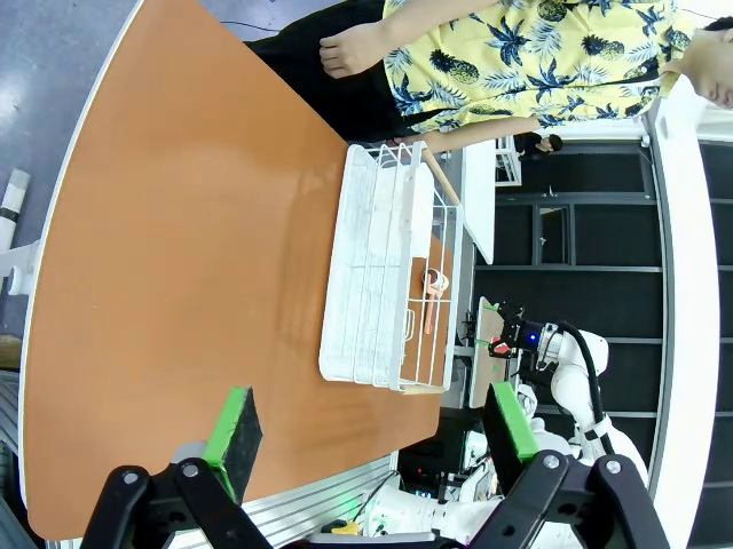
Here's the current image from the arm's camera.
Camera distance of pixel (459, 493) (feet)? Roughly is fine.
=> Approximately 6 ft
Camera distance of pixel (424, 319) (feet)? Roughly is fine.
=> Approximately 4 ft
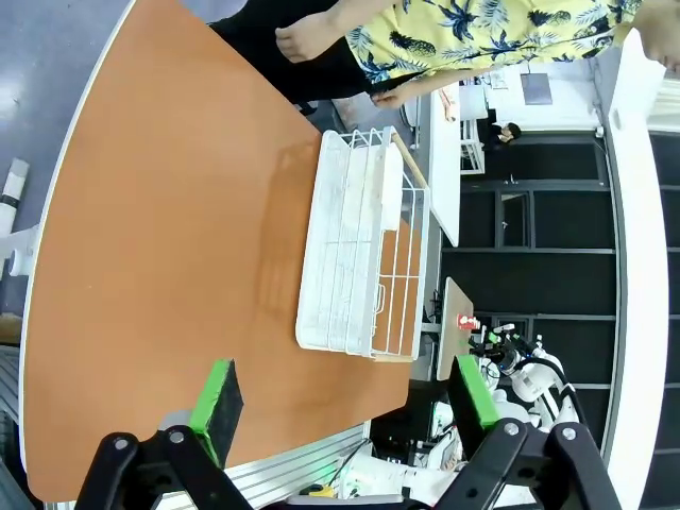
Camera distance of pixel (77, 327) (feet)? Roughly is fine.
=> Approximately 1 ft
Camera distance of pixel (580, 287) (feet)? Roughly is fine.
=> Approximately 11 ft
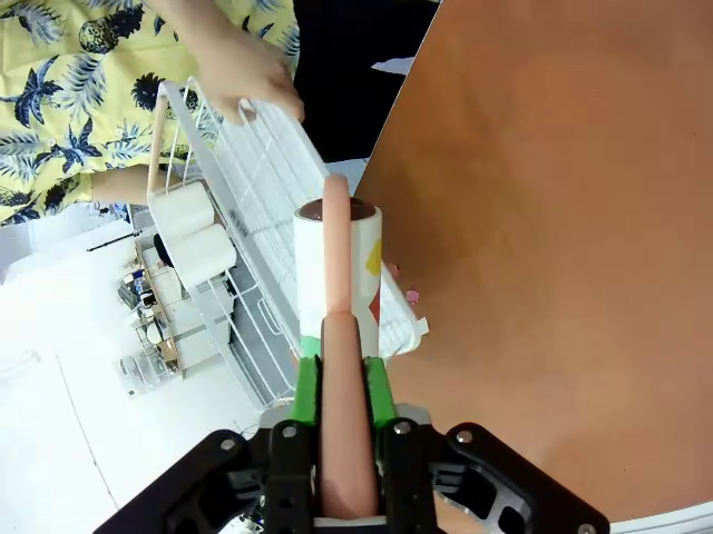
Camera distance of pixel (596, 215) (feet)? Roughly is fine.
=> Approximately 1 ft
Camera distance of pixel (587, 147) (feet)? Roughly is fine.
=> Approximately 1 ft
